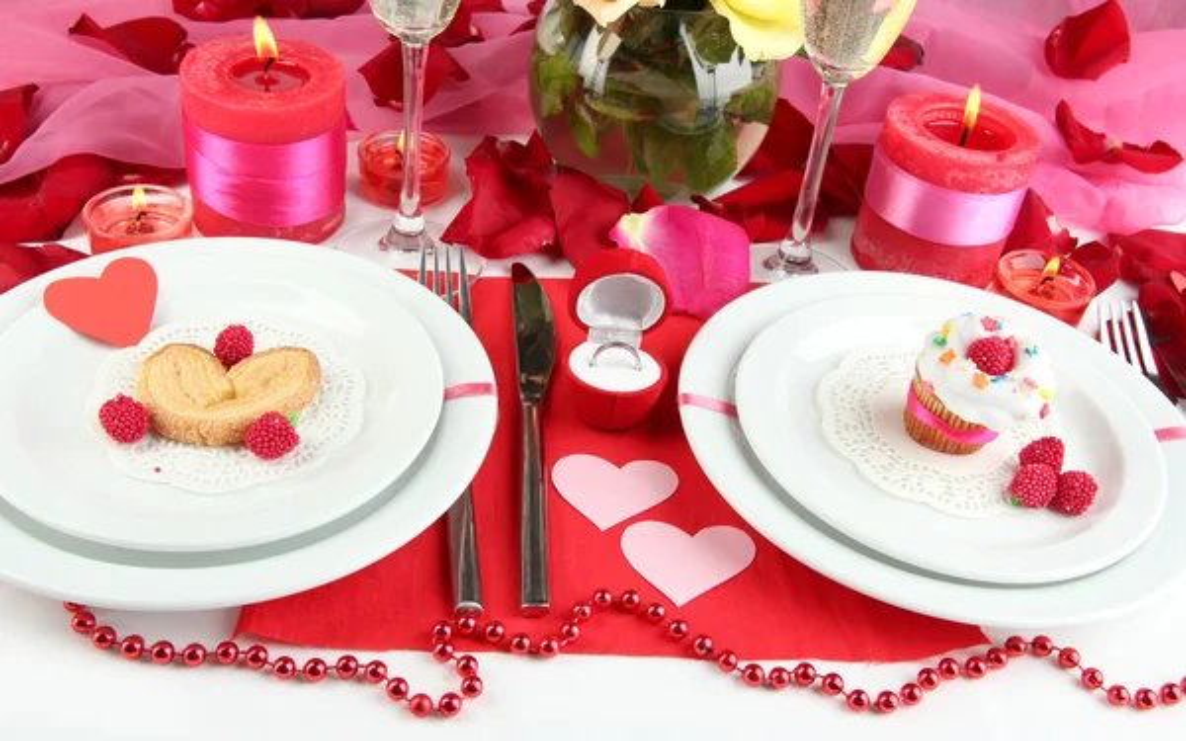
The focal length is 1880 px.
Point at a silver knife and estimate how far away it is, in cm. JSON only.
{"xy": [530, 398], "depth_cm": 94.7}
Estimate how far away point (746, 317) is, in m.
0.987
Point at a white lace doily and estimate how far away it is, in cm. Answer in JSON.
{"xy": [232, 461], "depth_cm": 85.9}
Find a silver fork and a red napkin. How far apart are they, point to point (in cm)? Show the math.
Silver fork: pixel (467, 498), depth ≈ 88.1 cm
Red napkin: pixel (593, 552), depth ≈ 87.7 cm
Gap across the image ≈ 6.4 cm
Depth gap = 88.1 - 87.7 = 0.4 cm
Distance = √(gap across the image² + depth gap²) = √(6.4² + 0.4²) = 6.4 cm
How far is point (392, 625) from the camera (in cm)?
82.9
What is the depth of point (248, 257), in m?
0.972
